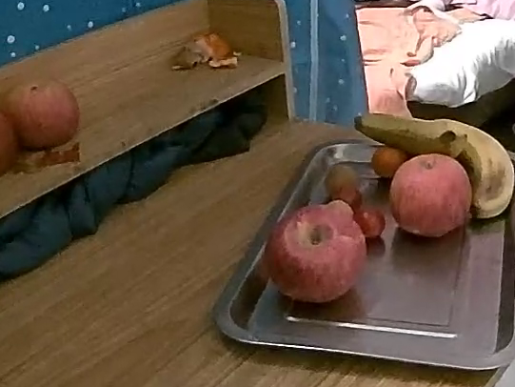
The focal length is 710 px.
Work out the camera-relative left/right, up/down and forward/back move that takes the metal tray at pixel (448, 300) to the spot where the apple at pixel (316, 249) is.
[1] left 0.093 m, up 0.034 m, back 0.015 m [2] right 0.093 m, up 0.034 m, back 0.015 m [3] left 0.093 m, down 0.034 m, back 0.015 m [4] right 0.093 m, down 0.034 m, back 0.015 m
1
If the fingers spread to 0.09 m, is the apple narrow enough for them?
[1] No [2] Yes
2
